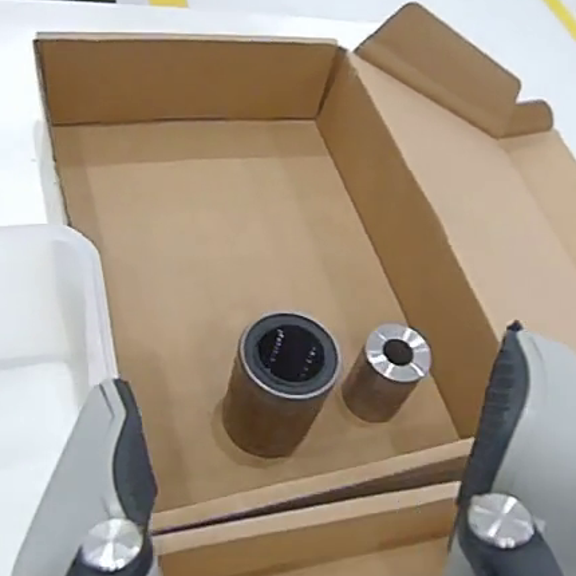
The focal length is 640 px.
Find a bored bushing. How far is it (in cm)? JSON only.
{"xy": [287, 359], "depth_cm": 33.8}
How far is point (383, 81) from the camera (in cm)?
47.8
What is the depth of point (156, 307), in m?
0.388
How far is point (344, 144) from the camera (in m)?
0.477
